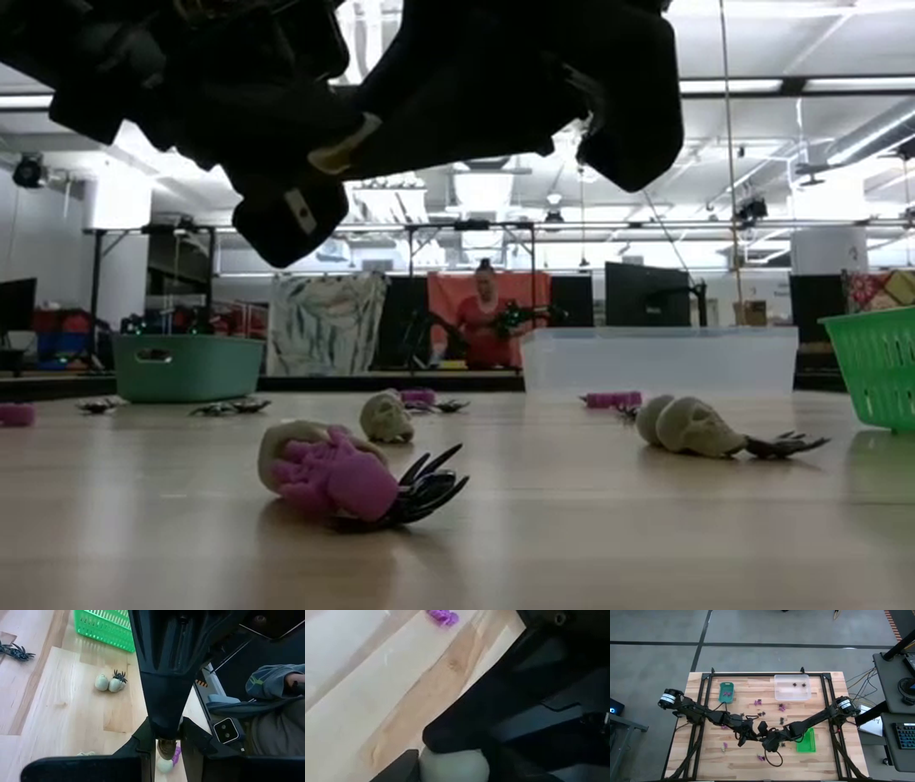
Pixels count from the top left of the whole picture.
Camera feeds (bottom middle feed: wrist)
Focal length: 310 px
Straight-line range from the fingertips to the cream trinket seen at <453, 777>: 13 mm.
